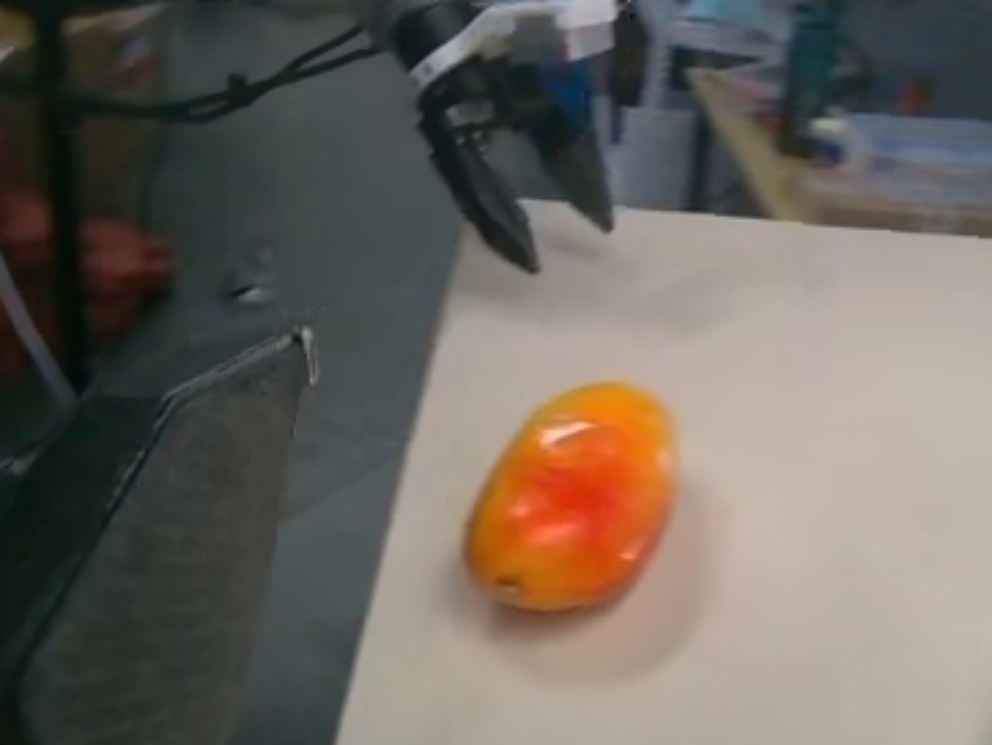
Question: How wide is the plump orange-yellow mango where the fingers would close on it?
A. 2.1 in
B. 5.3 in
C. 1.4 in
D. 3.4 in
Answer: A

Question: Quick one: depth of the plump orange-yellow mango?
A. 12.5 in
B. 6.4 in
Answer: A

